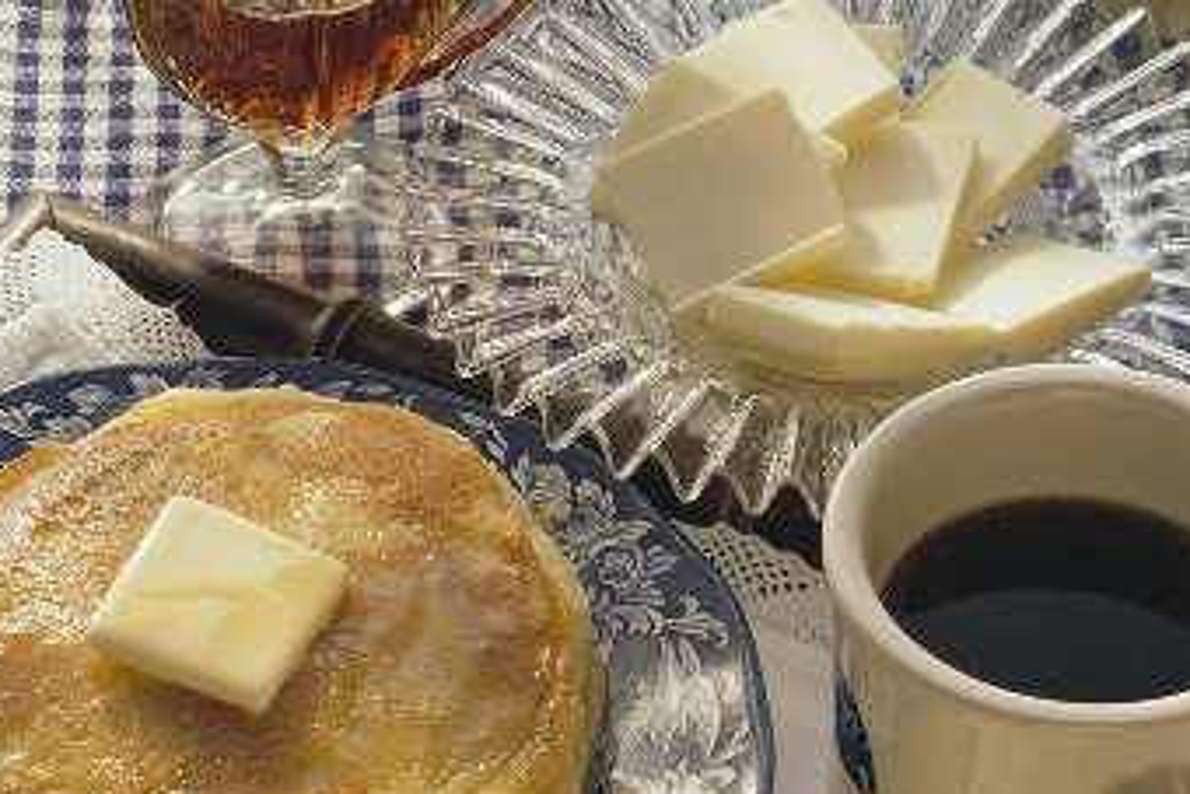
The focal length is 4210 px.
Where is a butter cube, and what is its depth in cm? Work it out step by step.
Position in the image: (841, 334)
Edges: (708, 316), (985, 351)
Size in pixels = sqrt((985 - 708)^2 + (351 - 316)^2) = 279 px
Actual size ≈ 6.2 cm
Depth = focal length * actual size / size in pixels = 4210 * 6.2 / 279 = 93.6 cm
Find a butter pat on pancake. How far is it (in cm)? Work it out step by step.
Position in the image: (218, 603)
Edges: (96, 610), (341, 599)
Size in pixels = sqrt((341 - 96)^2 + (610 - 599)^2) = 245 px
Actual size ≈ 4.8 cm
Depth = focal length * actual size / size in pixels = 4210 * 4.8 / 245 = 82.5 cm
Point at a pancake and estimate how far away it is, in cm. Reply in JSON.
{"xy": [204, 788], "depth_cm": 81.5}
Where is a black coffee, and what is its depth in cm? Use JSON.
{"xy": [1076, 599], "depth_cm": 79.8}
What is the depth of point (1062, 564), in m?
0.804
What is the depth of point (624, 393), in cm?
93.5
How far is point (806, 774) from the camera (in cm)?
87.5
